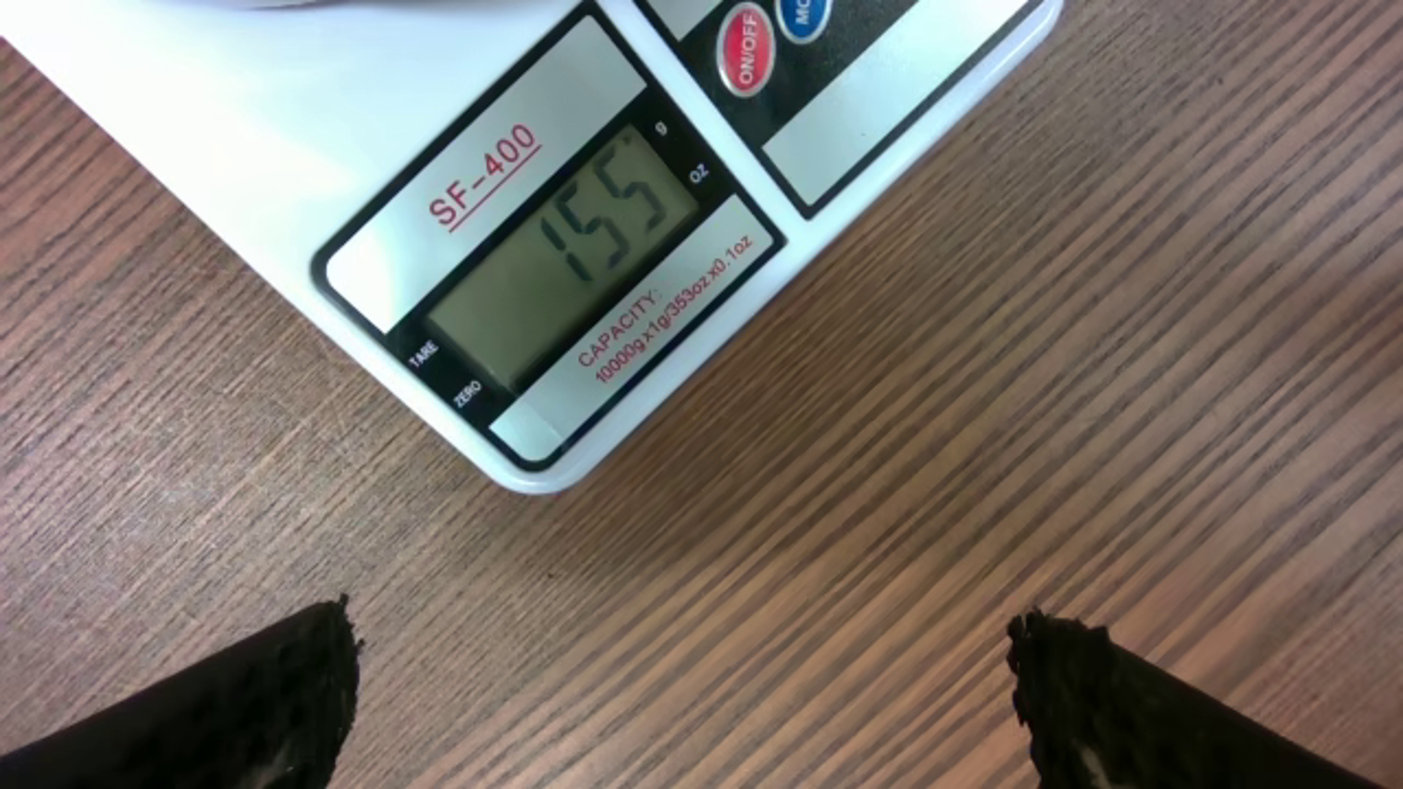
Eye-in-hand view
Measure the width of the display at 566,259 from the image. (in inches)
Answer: 0.8
